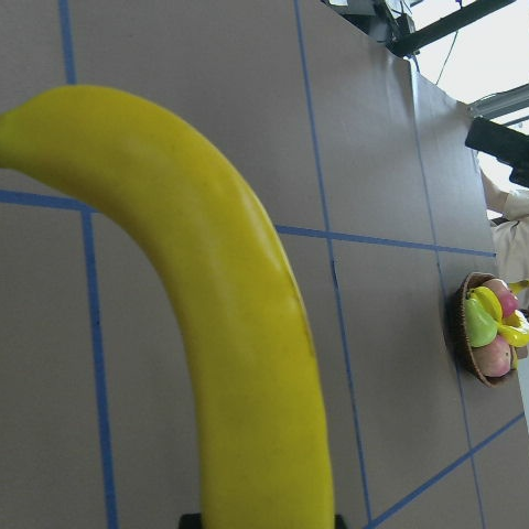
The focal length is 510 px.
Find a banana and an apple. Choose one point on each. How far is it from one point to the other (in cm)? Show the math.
Banana: at (103, 146), depth: about 14.6 cm
Apple: at (493, 358), depth: about 98.0 cm
Difference across the image: about 58.6 cm
Depth difference = 98.0 - 14.6 = 83.4 cm
Distance = sqrt(difference across the image^2 + depth difference^2) = sqrt(58.6^2 + 83.4^2) = 101.9 cm
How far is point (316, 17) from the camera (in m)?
0.820
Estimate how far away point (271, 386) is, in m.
0.130
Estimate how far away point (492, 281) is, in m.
1.074
